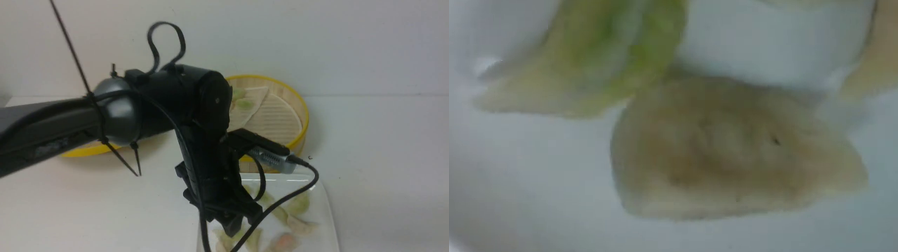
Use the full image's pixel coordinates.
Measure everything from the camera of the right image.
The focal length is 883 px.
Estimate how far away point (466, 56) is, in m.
0.179
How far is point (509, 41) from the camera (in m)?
0.179
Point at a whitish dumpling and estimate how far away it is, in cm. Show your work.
Position in the image: (736, 152)
Edge pixels: (611, 155), (840, 130)
Size in the image = sqrt((840 - 611)**2 + (155 - 130)**2) = 230 px
Actual size ~ 5.3 cm
Depth = focal length * actual size / size in the image = 883 * 5.3 / 230 = 20.3 cm
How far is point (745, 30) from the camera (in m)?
0.188
